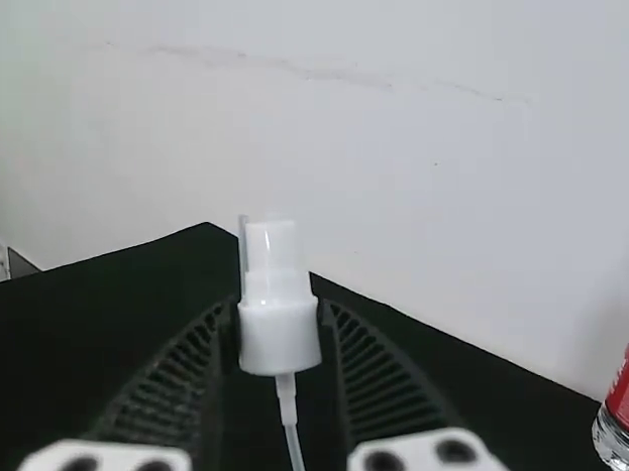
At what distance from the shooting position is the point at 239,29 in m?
0.546

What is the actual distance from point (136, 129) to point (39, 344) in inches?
18.10

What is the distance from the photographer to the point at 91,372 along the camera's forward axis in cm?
34.0

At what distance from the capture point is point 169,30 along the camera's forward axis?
62.7 cm

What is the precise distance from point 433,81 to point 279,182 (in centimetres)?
22.2

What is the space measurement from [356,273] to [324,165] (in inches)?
5.01

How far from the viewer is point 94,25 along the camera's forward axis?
74.3 centimetres

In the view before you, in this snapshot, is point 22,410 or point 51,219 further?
point 51,219

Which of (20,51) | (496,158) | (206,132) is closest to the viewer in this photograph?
(496,158)

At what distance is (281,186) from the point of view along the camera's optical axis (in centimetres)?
56.1

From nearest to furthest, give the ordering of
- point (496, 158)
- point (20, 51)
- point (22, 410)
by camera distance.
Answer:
1. point (22, 410)
2. point (496, 158)
3. point (20, 51)

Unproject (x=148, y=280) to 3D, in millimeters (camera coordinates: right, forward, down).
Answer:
(-168, 464, 46)

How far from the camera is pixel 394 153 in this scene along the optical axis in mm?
458

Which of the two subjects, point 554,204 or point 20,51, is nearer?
point 554,204

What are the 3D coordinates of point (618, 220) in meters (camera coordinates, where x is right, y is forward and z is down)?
(0.233, 0.355, -0.012)

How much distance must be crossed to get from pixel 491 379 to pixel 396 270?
0.141m

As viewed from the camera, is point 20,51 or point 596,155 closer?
point 596,155

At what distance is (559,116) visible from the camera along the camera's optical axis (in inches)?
14.33

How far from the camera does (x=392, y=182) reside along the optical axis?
46.7cm

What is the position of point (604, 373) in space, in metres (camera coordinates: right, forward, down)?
(0.239, 0.384, 0.114)

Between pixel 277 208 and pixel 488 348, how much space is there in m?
0.288

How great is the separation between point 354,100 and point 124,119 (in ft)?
1.498

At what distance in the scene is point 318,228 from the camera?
0.539 metres
